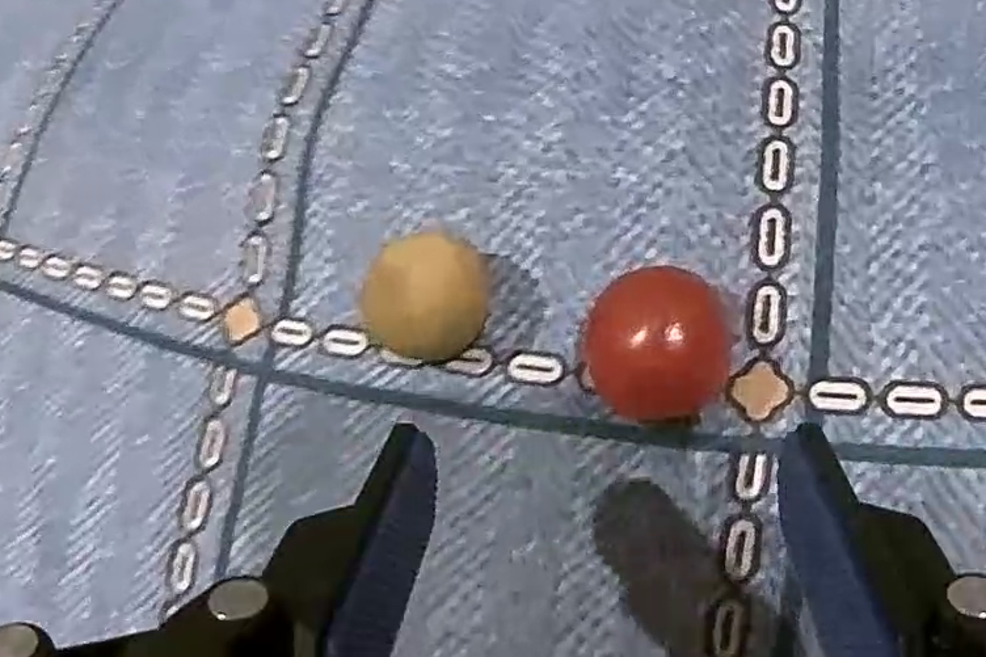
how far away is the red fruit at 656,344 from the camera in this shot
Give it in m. Measured from the camera, the red fruit at 656,344 is 0.145 metres away.
